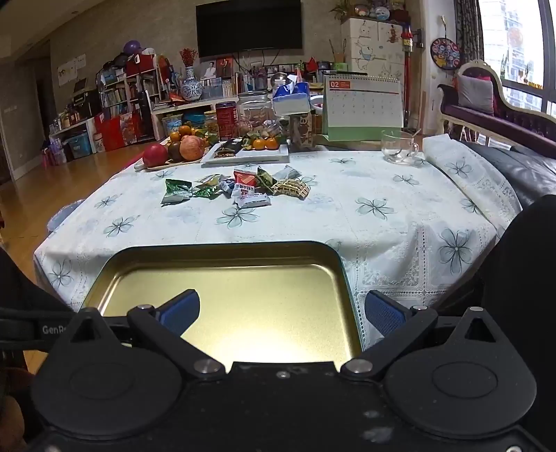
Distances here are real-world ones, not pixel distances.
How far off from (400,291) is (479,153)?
513 mm

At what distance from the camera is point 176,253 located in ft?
1.08

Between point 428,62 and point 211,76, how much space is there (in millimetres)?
2450

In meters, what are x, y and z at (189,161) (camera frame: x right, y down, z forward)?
(-0.303, -0.213, 0.767)

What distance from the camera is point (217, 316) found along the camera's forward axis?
270 millimetres

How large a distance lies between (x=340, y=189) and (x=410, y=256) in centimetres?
23.0

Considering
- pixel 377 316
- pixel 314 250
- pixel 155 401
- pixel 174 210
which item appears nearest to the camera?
pixel 155 401

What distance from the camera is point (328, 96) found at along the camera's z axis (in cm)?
69.6

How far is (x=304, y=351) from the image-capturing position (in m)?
0.23

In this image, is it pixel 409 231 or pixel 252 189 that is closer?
pixel 409 231

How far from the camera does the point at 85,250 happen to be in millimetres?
390

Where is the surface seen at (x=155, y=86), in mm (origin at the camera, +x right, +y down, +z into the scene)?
(-1591, -1733, 2547)

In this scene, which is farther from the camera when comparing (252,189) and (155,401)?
(252,189)

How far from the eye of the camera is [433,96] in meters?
2.15

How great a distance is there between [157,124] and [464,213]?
294.2 centimetres

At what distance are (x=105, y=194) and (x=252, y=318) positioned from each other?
0.63 m

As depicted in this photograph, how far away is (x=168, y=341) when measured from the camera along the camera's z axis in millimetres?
65

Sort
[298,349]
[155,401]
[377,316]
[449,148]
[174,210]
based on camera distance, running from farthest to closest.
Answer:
[449,148] → [174,210] → [298,349] → [377,316] → [155,401]

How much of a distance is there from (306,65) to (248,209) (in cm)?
296.8

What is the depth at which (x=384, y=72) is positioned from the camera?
241.7 centimetres

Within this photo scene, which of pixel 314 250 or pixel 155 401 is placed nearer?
pixel 155 401

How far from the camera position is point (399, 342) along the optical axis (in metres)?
0.06

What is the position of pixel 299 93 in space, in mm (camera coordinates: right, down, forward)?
(41, -372, 648)
